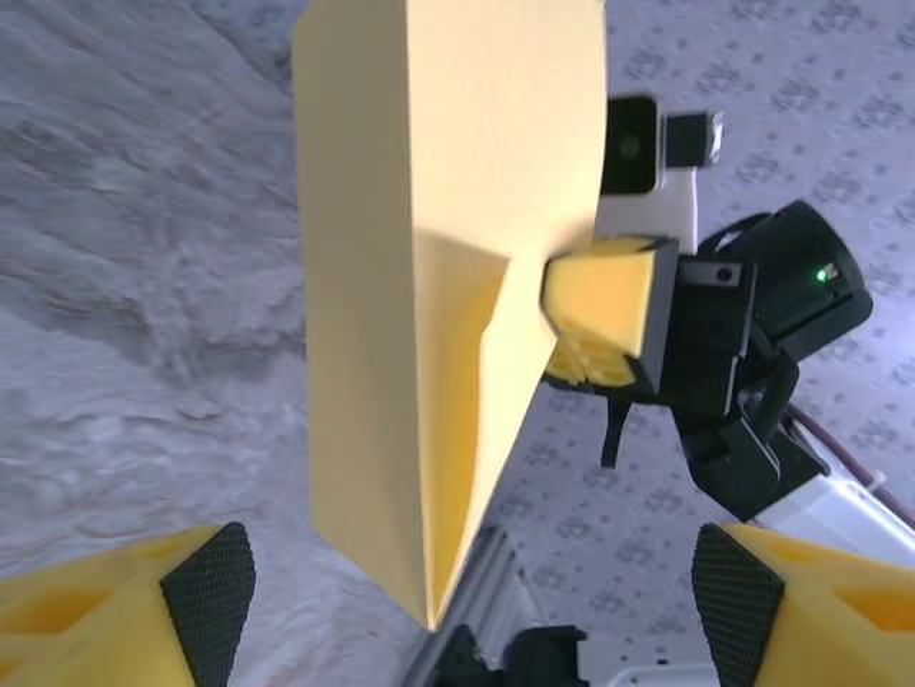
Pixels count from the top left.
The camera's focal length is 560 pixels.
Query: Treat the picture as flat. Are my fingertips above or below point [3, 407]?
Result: Below.
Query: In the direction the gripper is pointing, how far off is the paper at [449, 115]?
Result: 2.8 inches.
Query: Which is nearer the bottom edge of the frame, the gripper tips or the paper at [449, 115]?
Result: The gripper tips.
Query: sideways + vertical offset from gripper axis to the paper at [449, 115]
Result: Left by 0.2 inches / up by 2.5 inches.
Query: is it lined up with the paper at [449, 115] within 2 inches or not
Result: No.
